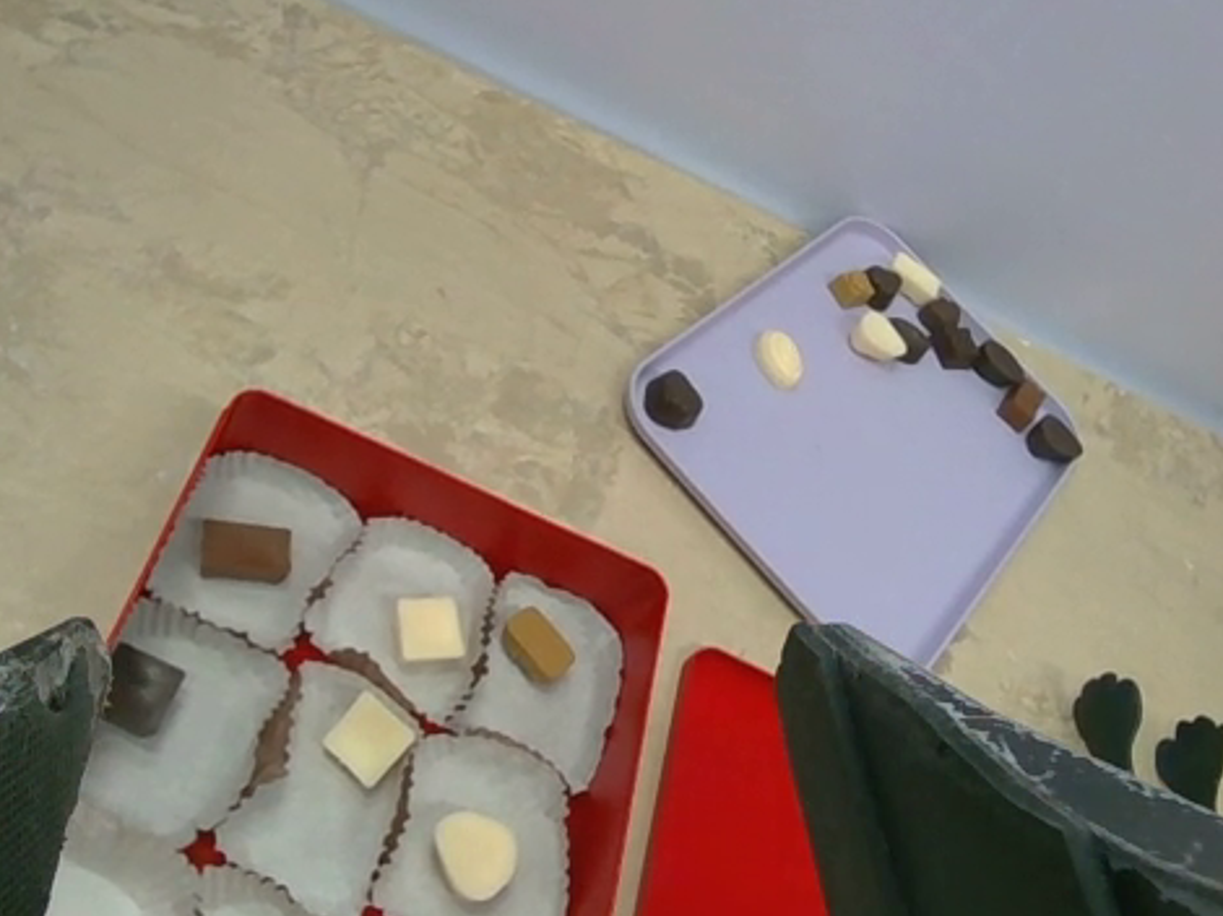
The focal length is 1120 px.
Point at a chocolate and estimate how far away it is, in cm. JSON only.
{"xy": [243, 550], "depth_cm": 45.2}
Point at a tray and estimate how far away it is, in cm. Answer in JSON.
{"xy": [862, 474], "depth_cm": 64.9}
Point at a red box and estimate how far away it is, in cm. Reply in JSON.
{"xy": [396, 487], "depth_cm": 47.9}
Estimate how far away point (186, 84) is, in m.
0.594
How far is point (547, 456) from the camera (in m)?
0.564
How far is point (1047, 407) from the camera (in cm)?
74.2
